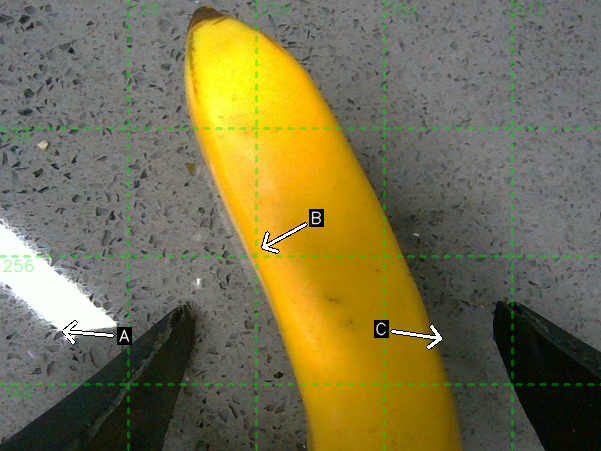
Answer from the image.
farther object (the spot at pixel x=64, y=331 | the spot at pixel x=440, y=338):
The spot at pixel x=440, y=338
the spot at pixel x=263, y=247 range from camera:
8 centimeters
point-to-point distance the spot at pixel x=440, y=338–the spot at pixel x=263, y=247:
7 centimeters
